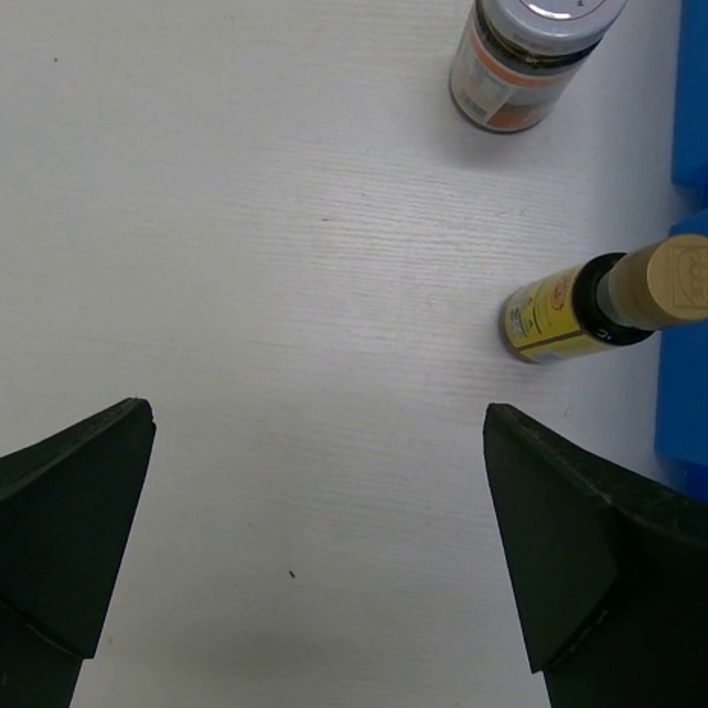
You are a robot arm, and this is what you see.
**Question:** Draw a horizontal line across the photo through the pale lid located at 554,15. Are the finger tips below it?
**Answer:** yes

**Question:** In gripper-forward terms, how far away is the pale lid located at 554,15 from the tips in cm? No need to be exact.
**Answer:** 18

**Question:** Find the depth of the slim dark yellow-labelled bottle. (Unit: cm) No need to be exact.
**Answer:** 22

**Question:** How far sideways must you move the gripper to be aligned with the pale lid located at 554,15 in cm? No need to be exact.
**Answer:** 10 to the right

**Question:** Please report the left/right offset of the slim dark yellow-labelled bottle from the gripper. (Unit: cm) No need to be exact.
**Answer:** 10 to the right

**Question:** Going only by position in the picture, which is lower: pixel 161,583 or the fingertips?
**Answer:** pixel 161,583

